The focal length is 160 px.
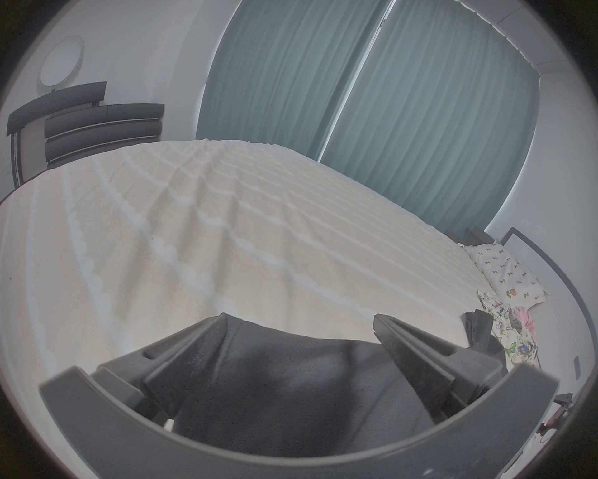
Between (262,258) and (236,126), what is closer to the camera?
(262,258)

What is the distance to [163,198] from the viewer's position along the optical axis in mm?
190

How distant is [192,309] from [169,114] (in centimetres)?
215.4

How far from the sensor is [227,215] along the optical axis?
0.212 m

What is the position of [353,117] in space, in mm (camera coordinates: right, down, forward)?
(455, -999, 1088)

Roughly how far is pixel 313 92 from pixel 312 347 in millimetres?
1631

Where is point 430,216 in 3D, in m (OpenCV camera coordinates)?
(1.244, -0.217, 1.252)

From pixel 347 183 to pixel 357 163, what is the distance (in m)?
0.637

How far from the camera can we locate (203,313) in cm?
10.8

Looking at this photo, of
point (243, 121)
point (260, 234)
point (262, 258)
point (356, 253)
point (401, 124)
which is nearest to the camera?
point (262, 258)

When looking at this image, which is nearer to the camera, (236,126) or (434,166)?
(434,166)

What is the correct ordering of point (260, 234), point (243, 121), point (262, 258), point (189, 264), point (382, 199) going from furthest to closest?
point (243, 121) > point (382, 199) > point (260, 234) > point (262, 258) > point (189, 264)

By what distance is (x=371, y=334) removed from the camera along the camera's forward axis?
14.8 cm

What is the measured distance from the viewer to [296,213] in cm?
30.1

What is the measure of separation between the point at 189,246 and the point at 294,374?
0.497ft

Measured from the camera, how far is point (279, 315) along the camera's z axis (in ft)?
0.439

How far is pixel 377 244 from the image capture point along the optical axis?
33.4 cm

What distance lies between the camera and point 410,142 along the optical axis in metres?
1.035

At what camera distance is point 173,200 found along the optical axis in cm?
19.5

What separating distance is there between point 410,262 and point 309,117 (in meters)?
1.411

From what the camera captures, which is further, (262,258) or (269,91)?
(269,91)

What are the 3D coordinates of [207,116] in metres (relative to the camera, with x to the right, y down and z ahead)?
(-1.025, -1.391, 1.403)

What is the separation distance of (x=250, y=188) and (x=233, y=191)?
5.0cm
